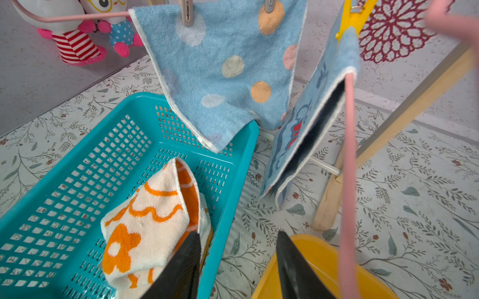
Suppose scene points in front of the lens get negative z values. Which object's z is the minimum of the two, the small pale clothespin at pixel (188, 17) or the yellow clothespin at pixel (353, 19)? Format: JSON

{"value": "the small pale clothespin"}

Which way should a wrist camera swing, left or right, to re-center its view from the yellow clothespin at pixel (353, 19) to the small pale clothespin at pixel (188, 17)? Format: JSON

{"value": "left"}

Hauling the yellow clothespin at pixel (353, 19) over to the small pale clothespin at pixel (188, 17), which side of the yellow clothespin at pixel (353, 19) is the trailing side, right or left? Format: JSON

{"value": "right"}

